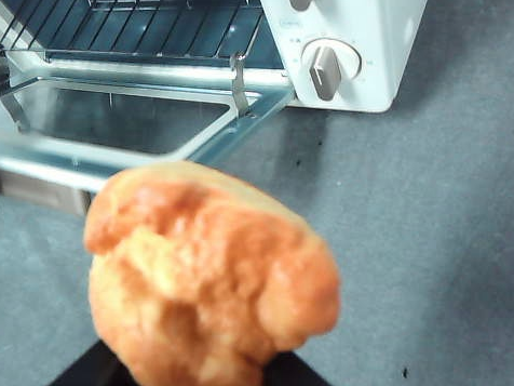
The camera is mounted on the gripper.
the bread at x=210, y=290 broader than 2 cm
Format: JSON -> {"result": true}
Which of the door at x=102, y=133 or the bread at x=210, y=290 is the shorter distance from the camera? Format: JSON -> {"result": "bread"}
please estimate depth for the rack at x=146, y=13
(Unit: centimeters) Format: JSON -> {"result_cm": 49.5}
